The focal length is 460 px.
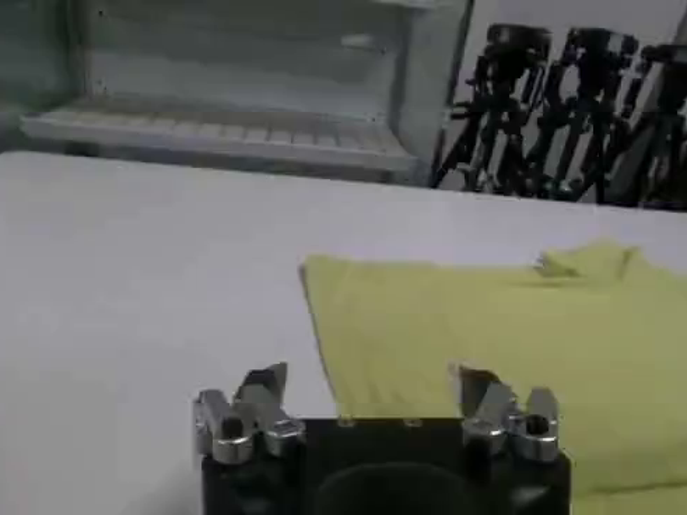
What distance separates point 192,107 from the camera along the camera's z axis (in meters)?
1.300

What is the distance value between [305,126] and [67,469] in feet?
3.757

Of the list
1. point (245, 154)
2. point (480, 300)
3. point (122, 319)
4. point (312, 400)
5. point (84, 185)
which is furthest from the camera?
point (245, 154)

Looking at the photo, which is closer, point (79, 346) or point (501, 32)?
point (79, 346)

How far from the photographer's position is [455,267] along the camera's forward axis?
486 mm

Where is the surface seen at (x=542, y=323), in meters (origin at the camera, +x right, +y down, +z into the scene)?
(0.176, 0.059, 0.409)

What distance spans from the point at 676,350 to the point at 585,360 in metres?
0.103

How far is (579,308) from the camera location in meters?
0.442

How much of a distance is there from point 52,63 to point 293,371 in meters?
1.270

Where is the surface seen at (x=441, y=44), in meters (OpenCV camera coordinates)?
(0.216, -0.471, 1.023)

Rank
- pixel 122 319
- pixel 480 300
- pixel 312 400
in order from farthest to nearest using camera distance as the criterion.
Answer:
1. pixel 480 300
2. pixel 122 319
3. pixel 312 400

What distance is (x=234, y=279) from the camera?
411 millimetres

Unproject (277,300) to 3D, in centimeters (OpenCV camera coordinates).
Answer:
(-5.6, 3.6, 39.1)

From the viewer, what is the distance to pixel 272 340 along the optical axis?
13.37 inches

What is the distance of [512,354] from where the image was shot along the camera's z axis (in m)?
0.358

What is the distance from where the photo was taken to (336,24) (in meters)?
1.335

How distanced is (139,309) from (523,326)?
31.7cm

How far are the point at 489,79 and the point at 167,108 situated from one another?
2.879ft

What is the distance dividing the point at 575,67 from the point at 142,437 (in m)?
1.569

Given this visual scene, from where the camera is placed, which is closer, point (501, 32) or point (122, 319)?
point (122, 319)

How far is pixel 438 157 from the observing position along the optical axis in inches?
40.36

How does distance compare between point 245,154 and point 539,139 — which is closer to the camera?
point 245,154

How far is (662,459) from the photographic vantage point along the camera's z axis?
0.925ft
